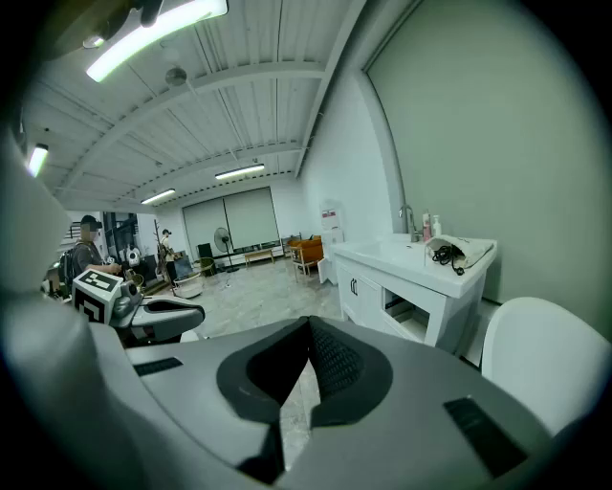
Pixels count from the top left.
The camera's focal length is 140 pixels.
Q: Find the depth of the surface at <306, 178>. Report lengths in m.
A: 3.77 metres.
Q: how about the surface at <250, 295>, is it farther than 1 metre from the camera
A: Yes.
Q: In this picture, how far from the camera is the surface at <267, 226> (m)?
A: 4.56 metres.
